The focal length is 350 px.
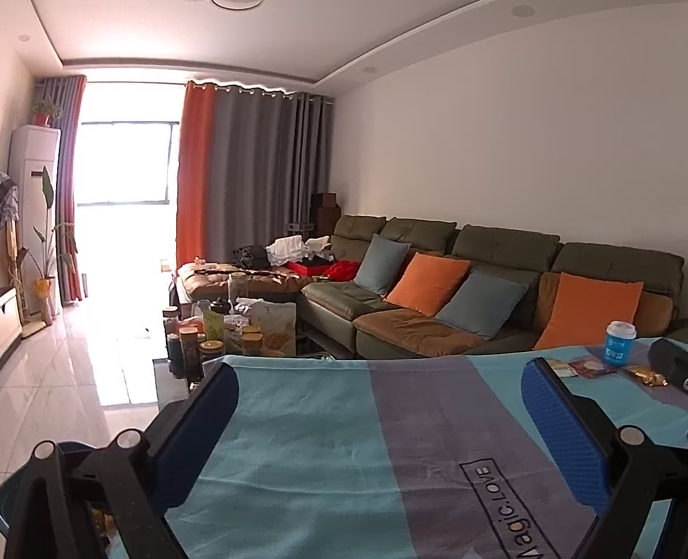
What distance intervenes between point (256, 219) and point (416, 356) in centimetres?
279.5

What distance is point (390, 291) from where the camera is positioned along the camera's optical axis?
7.826 feet

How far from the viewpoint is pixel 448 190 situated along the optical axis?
2.580m

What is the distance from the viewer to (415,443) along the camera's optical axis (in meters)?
0.341

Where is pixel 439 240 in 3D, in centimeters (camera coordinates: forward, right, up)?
(236.8, 66.0, 27.1)

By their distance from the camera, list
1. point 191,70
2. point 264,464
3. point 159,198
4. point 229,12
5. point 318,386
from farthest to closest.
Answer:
point 159,198 > point 191,70 > point 229,12 > point 318,386 > point 264,464

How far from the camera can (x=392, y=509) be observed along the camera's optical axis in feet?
0.805

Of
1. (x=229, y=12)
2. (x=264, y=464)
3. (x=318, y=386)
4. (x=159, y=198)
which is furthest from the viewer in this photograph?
(x=159, y=198)

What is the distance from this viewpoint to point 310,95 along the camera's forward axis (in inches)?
152.27

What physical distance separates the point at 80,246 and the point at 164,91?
192.9cm

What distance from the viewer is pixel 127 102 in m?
2.980

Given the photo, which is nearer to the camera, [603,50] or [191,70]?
[603,50]

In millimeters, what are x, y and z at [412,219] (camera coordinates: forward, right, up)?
(2695, 530, 473)

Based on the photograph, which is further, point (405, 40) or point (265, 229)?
point (265, 229)

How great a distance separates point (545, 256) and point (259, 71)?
329.9cm

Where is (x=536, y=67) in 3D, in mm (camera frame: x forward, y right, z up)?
(1788, 1269, 1438)

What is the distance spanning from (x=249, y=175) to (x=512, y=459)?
12.735ft

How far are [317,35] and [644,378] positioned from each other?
125.04 inches

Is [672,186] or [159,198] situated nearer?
[672,186]

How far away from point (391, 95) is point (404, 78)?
0.773ft

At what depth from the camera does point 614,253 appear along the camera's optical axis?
1397mm

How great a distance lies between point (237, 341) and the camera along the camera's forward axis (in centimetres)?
118.5

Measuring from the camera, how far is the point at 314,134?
4.003 metres
